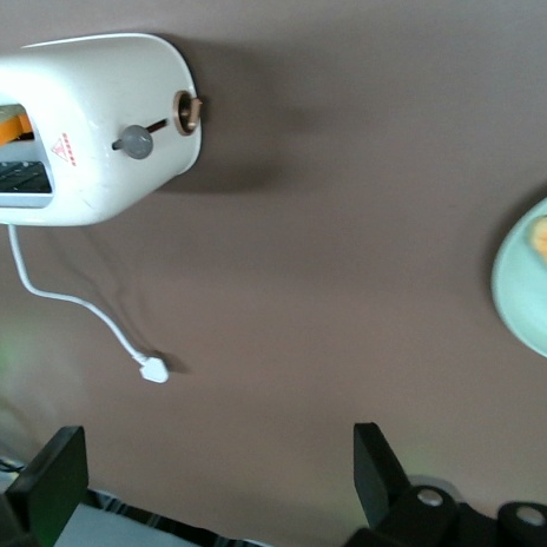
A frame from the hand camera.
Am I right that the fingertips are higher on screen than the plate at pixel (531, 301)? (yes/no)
no

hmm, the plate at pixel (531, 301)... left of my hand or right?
right

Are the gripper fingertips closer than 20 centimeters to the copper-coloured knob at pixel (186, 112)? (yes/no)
no

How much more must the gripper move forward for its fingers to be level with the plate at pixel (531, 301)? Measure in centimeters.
26.2 centimeters

